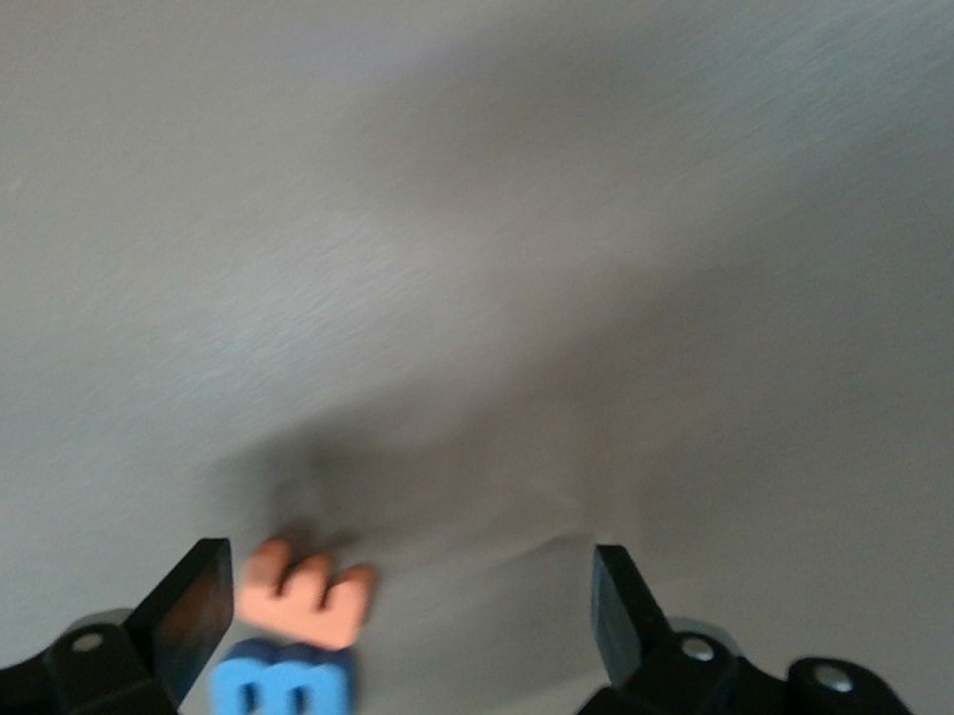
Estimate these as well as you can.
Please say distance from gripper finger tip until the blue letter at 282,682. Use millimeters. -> Right now, the blue letter at 282,682 is 46 millimetres from the gripper tips.
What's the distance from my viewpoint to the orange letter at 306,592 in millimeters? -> Measured from the camera, the orange letter at 306,592 is 158 millimetres away.
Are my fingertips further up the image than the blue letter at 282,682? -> Yes.
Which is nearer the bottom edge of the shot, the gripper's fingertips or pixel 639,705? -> Pixel 639,705 is closer to the bottom edge than the gripper's fingertips.
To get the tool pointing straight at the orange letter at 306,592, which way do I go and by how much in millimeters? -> You point straight at the orange letter at 306,592 after moving 27 millimetres left and 2 millimetres down.
